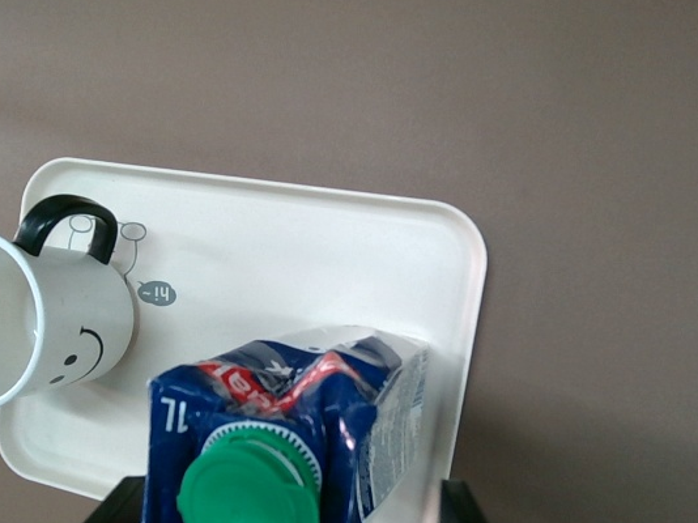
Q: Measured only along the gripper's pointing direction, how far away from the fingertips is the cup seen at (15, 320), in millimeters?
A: 165 millimeters.
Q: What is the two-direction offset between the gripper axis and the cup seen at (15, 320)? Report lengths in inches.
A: 7.6 inches left / 1.3 inches up.
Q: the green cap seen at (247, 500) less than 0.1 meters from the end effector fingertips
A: Yes.
